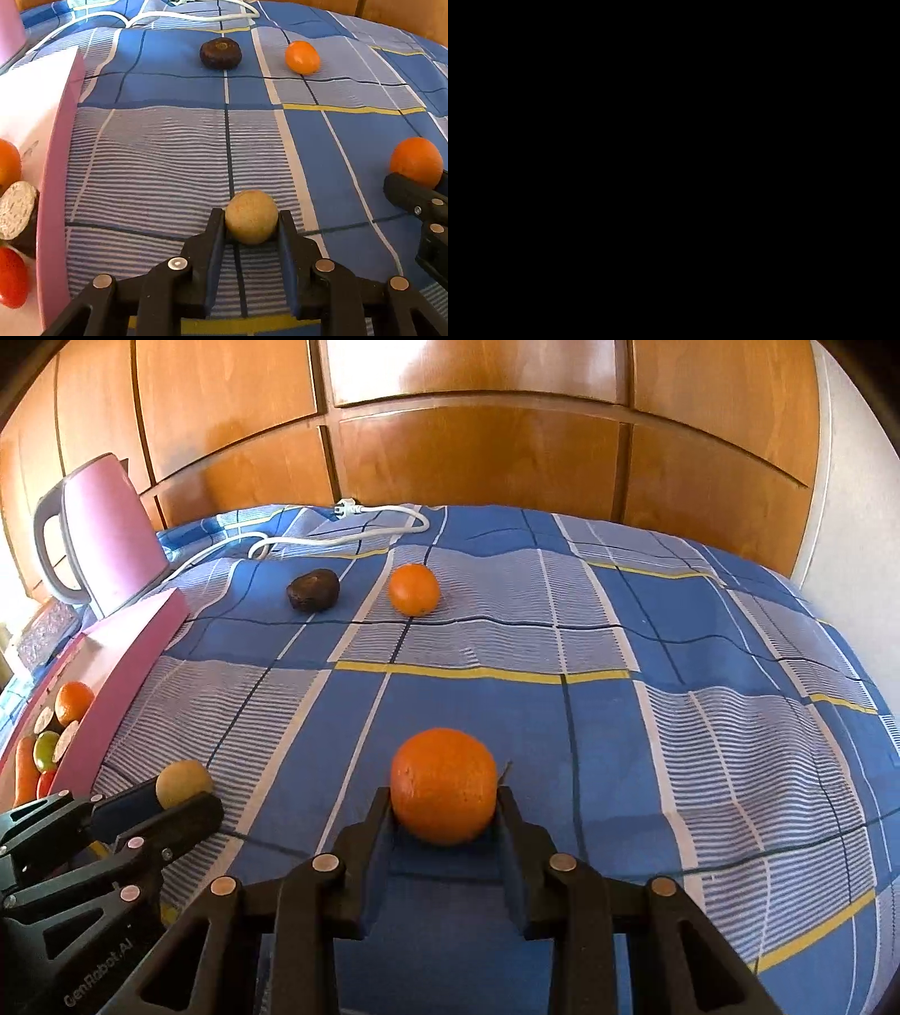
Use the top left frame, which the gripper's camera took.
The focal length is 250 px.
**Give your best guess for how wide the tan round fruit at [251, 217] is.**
Edge to edge, the tan round fruit at [251, 217] spans 0.025 metres.

